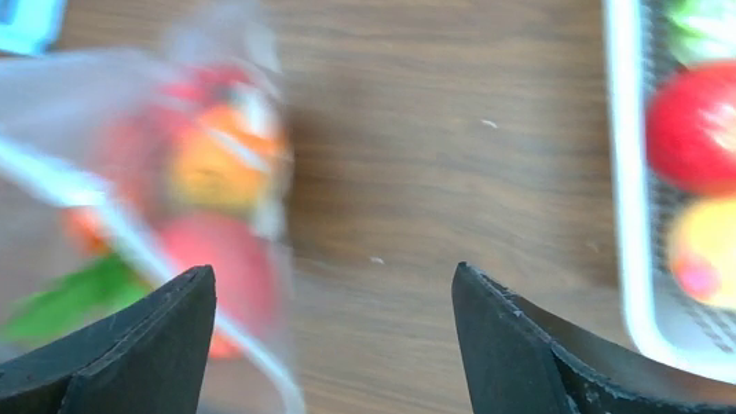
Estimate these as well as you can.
**Question:** If this photo were printed and then turned round through a full circle, which side would the red apple at [706, 114] be on, left or right?
**Answer:** Right.

**Question:** If the two vertical halves of the frame changed places, would the red apple at [706, 114] be found to the right of the centre line?
**Answer:** No.

